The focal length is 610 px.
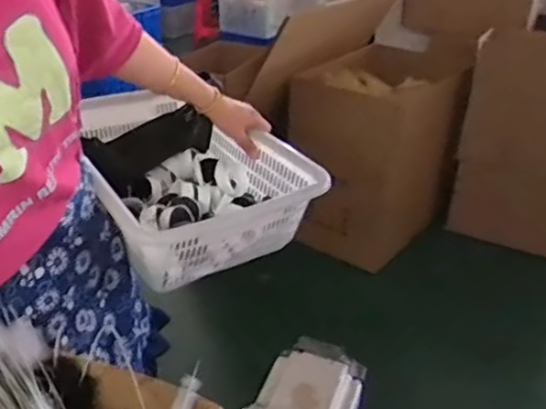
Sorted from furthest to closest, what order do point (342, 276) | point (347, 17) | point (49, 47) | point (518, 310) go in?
point (342, 276) > point (518, 310) > point (347, 17) > point (49, 47)

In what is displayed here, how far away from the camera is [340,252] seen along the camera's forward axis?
2.249 meters

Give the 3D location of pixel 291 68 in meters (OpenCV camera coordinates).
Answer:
(0.060, -0.436, 1.935)

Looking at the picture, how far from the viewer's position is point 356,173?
2093mm

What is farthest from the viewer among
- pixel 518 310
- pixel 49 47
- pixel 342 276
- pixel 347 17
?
pixel 342 276

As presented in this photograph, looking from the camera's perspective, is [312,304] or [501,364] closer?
[501,364]

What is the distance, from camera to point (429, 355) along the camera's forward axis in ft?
7.043

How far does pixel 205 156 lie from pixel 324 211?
1.236 meters

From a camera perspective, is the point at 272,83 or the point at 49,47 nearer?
the point at 49,47

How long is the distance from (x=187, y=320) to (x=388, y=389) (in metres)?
0.796

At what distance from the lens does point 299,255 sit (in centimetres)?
227.6

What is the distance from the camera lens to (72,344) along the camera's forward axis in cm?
73.2

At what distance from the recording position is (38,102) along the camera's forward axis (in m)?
0.570

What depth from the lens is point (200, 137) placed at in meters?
1.076

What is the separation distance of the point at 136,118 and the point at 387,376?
5.006 ft

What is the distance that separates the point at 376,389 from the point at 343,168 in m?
0.811

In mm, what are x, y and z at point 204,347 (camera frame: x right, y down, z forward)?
(-269, 562, 2389)

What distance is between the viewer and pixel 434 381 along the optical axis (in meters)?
2.146

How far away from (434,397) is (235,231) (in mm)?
1592

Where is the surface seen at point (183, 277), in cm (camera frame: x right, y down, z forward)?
(-11.9, 9.8, 81.0)

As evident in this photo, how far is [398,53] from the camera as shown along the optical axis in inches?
85.04

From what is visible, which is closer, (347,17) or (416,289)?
(347,17)

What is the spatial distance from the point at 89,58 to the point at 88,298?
29.5 cm
